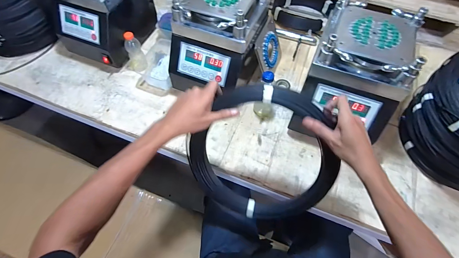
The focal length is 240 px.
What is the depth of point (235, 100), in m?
0.503
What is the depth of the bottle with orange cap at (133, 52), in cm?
82.3
